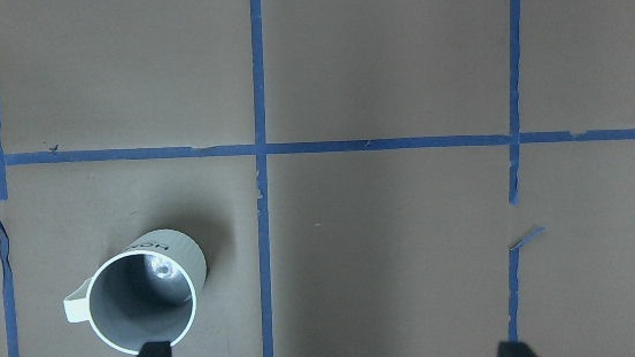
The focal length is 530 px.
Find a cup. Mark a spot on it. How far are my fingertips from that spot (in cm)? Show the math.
Where the fingertips would meet: pixel (330, 354), depth ≈ 16.0 cm
Cup: pixel (139, 300), depth ≈ 49.4 cm
Ahead = object depth - fingertip depth = 49.4 - 16.0 = 33.4 cm
Right of the fingertips ≈ -15.1 cm
Down from the fingertips ≈ 6.9 cm
Straight-line distance = sqrt(ahead^2 + right^2 + down^2) = sqrt(33.4^2 + (-15.1)^2 + 6.9^2) = 37.3 cm
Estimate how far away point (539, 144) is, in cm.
50.6
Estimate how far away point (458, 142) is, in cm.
50.3
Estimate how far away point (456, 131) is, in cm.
50.2
